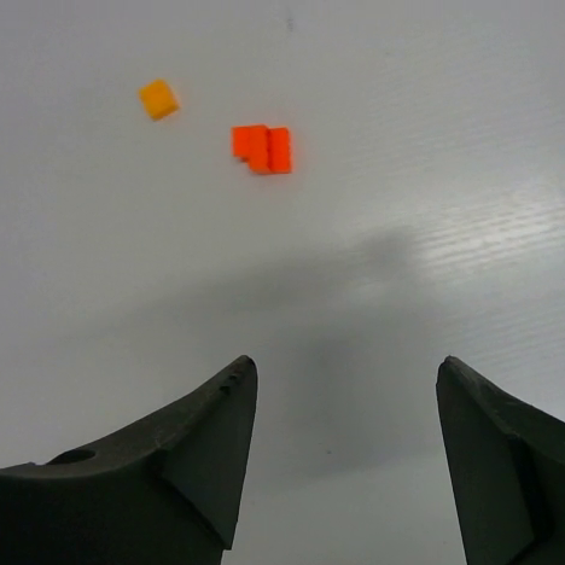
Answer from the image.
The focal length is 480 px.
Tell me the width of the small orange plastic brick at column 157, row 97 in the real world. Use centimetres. 1.8 centimetres, roughly.
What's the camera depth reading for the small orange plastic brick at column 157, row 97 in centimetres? It's about 26.4 centimetres away.
